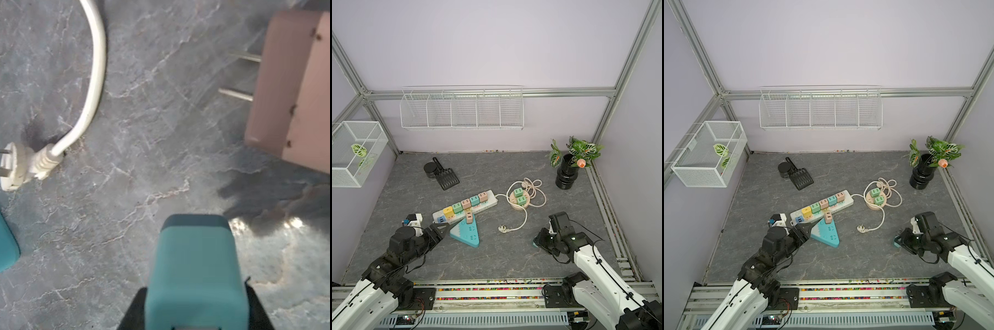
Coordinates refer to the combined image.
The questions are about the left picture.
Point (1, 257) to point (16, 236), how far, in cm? 2.1 cm.
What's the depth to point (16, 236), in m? 0.285 m.
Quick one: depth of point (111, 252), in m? 0.201 m.
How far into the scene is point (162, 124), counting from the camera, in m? 0.142 m.
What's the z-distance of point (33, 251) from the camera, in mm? 274 mm.
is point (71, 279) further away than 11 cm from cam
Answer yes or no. Yes.
